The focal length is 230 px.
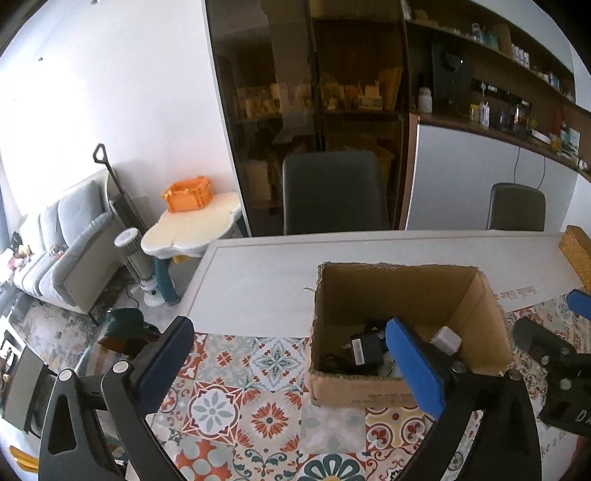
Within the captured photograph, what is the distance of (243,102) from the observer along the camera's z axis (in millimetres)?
946

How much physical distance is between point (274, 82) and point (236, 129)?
0.290 metres

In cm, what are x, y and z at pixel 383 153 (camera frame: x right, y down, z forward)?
(45.7, -45.2, 108.5)

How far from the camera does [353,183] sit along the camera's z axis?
0.829m

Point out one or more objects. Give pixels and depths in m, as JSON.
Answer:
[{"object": "open cardboard box", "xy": [406, 297], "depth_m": 0.304}, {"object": "white table", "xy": [254, 274], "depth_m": 0.511}, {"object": "black adapter", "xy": [362, 351], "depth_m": 0.285}, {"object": "small cream side table", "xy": [194, 225], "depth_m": 1.223}, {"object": "white charger", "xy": [445, 339], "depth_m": 0.269}]

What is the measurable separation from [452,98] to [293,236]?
1.254 meters

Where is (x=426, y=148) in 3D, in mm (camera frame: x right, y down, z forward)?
(564, -403, 834)

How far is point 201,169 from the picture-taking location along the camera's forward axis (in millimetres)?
1441

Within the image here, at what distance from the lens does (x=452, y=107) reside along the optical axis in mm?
952

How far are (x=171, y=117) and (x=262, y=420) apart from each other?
1.633m

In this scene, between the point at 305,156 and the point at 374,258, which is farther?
the point at 305,156

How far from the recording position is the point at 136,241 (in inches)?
46.44

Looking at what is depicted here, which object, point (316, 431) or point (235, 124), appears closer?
point (316, 431)

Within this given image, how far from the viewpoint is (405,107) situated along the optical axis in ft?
2.756

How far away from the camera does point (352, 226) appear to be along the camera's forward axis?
870 millimetres

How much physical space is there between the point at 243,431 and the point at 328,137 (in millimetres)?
1152

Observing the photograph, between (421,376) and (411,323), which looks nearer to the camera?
(421,376)

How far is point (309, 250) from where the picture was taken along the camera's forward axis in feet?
1.839
